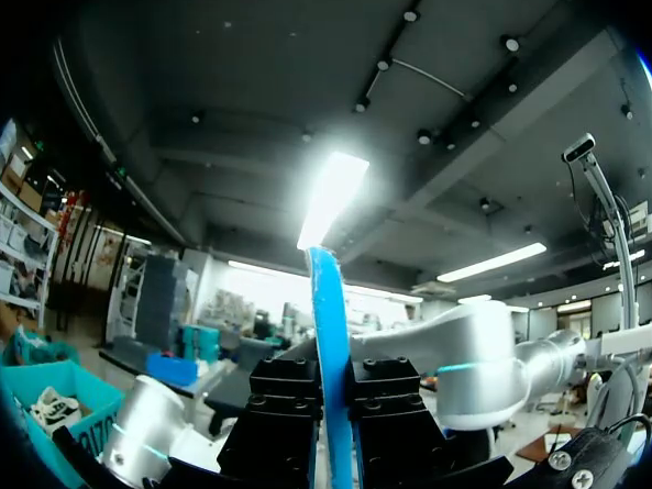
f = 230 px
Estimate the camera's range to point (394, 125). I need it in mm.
1743 millimetres
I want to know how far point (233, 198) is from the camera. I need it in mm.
3236 millimetres
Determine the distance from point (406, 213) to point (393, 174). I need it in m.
0.463 metres
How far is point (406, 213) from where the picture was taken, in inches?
96.1 inches
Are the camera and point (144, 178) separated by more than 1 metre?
Yes
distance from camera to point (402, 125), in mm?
1713 millimetres
